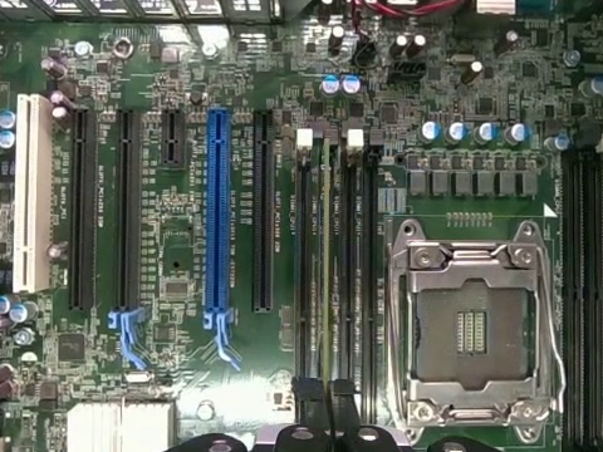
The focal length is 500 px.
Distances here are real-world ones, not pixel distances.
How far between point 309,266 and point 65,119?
0.129 metres

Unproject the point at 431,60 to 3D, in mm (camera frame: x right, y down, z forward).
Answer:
(62, -79, 232)

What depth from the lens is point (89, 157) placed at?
226 millimetres

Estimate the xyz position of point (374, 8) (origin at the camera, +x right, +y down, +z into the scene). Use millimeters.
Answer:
(34, -100, 223)

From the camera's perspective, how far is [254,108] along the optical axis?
0.755ft

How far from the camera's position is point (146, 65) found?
22.9 cm

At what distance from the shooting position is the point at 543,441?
23.4 cm

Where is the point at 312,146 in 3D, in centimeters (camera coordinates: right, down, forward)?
(0.5, -3.4, 21.1)

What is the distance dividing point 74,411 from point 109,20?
17.9 centimetres

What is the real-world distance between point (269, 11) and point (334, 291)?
0.427 feet

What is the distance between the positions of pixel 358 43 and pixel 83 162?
13.3 cm

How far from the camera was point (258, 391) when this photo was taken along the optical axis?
230 millimetres

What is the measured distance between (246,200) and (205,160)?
0.027 meters

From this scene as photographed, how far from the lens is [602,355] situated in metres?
0.233

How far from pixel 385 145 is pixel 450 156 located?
0.031m

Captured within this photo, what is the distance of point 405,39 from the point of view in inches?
8.68

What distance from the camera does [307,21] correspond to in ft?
0.757

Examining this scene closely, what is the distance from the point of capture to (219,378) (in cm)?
23.0
